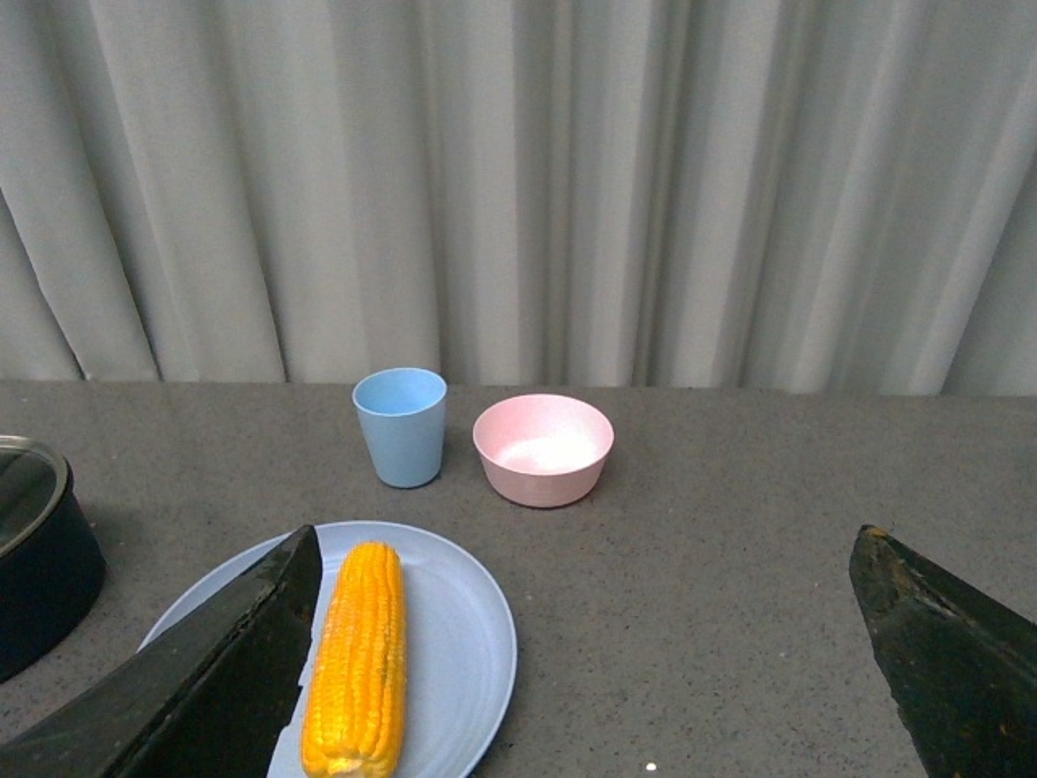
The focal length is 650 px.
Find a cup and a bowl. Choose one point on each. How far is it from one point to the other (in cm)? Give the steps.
Cup: pixel (394, 393), depth ≈ 57.3 cm
Bowl: pixel (541, 444), depth ≈ 60.3 cm
Offset in the image plane ≈ 14.0 cm
Depth offset = 60.3 - 57.3 = 3.0 cm
Straight-line distance = sqrt(offset in the image plane^2 + depth offset^2) = sqrt(14.0^2 + 3.0^2) = 14.3 cm
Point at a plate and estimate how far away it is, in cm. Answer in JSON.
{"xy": [462, 644], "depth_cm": 40.6}
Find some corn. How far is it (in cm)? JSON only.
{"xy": [354, 709], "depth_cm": 32.3}
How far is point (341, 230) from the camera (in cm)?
62.6
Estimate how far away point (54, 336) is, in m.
0.694
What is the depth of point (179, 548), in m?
0.495
